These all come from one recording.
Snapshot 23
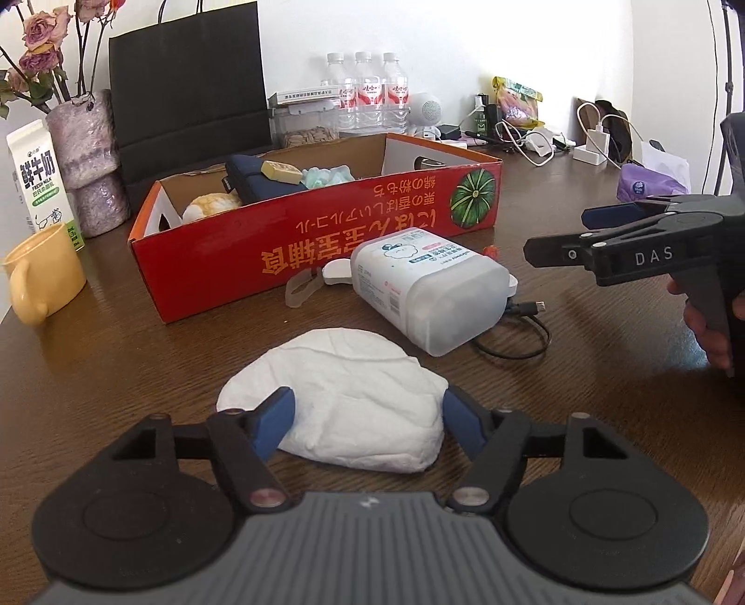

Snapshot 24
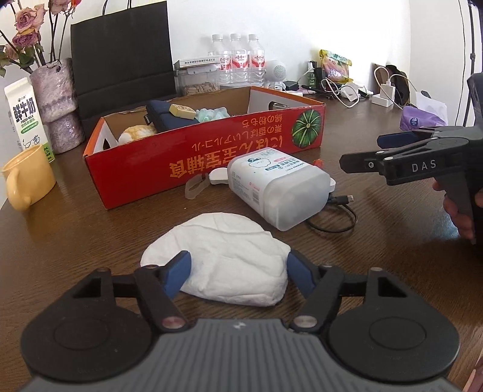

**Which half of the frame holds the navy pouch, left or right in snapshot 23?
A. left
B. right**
A.

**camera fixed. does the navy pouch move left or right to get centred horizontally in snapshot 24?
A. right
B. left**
A.

